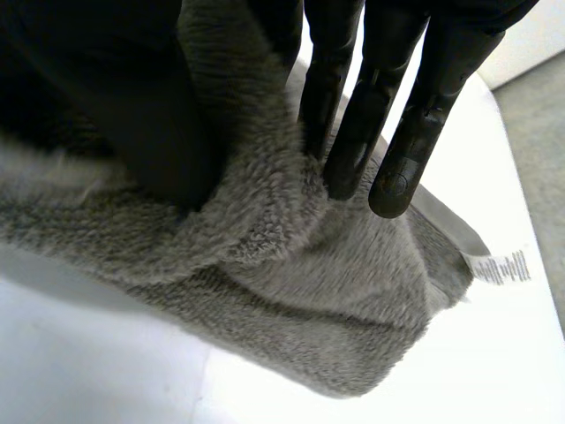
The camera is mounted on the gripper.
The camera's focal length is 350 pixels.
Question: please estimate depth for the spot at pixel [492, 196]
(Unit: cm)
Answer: The depth is 50.2 centimeters.

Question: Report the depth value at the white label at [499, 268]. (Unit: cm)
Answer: The camera is 26.3 centimeters from the white label at [499, 268].

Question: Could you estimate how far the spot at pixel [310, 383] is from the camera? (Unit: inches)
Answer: The camera is 7.4 inches from the spot at pixel [310, 383].

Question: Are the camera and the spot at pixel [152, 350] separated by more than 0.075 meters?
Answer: yep

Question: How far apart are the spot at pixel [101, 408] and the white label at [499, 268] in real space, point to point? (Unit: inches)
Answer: Close to 10.7 inches.

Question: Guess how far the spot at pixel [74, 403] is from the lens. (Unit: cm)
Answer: Its depth is about 12.4 centimeters.

